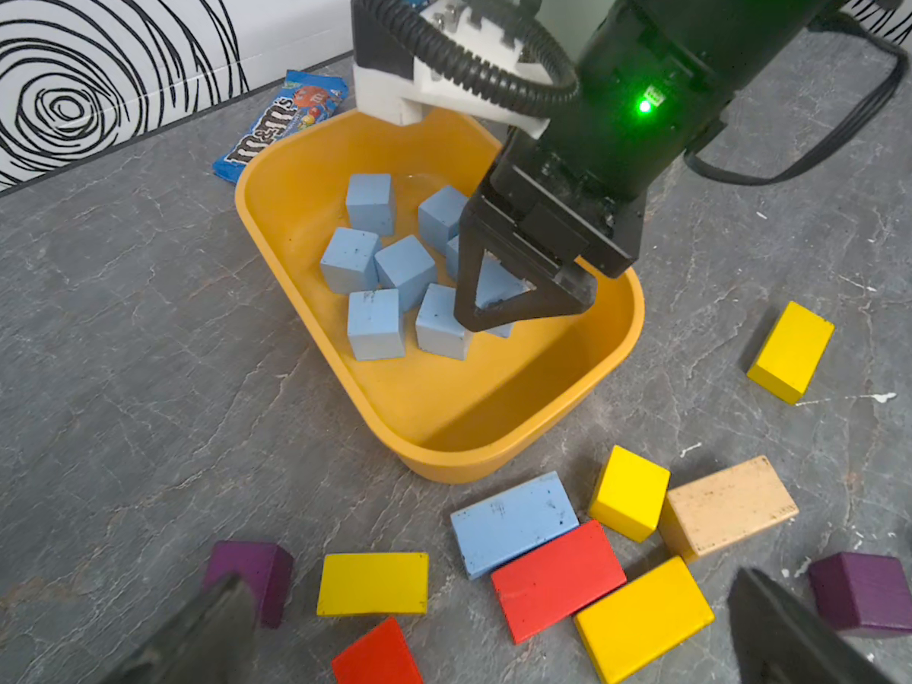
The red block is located seventeen centimetres from the end effector's fingertips.
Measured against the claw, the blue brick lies right.
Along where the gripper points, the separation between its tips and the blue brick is eleven centimetres.
